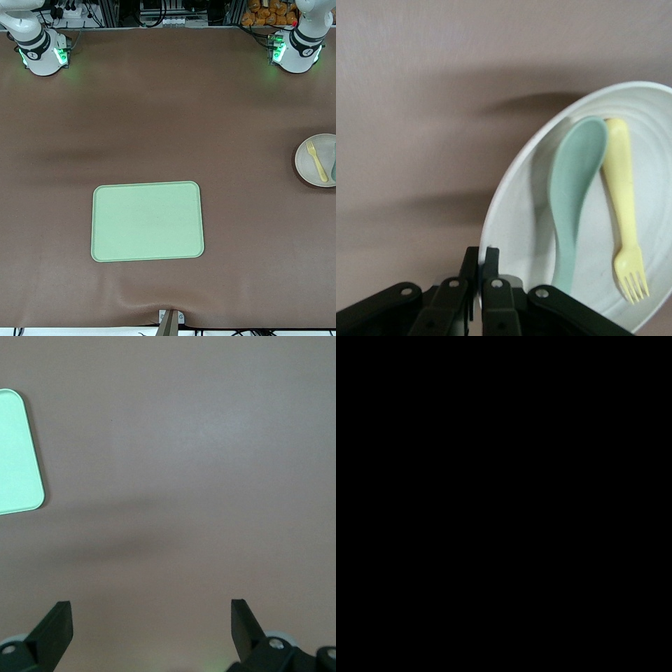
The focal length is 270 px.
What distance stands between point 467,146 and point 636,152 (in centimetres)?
12.6

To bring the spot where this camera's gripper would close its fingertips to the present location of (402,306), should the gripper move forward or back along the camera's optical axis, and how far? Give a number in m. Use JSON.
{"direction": "back", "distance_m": 0.060}

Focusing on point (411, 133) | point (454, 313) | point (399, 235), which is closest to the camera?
point (454, 313)

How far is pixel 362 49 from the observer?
17.7cm

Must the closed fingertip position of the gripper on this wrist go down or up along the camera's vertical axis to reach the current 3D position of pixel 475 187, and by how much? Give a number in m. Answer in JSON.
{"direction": "up", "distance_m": 0.049}

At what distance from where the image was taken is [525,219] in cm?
18.6

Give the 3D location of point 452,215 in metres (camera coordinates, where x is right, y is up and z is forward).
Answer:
(-0.043, -0.039, 0.225)

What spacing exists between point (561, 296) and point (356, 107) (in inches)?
7.00

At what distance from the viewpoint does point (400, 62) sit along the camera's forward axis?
0.18 meters

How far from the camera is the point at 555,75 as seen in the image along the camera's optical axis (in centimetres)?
19.5

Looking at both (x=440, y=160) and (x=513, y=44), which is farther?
(x=440, y=160)

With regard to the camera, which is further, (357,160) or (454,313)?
(357,160)

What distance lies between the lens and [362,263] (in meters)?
0.23

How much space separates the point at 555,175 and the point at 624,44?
10.5cm

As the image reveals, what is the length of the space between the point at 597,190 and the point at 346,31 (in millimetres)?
204

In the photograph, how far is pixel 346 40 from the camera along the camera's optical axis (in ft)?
0.57

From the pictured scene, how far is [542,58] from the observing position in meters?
0.19

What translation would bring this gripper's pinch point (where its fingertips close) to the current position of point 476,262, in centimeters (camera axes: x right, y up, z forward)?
(-0.1, 1.4, -2.0)

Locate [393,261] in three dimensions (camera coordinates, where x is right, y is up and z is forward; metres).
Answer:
(-0.097, -0.082, 0.234)

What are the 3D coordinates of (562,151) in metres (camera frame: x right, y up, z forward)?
(0.038, 0.011, 0.177)

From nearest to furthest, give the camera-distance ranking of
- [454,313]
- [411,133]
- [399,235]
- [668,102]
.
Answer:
1. [454,313]
2. [668,102]
3. [411,133]
4. [399,235]

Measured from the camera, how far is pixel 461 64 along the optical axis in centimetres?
18.6

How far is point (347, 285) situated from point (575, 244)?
204mm

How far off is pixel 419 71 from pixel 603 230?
0.18 metres

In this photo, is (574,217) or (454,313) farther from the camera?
(574,217)

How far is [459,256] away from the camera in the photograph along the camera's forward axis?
9.40 inches

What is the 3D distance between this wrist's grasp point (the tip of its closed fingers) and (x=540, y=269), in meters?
0.05
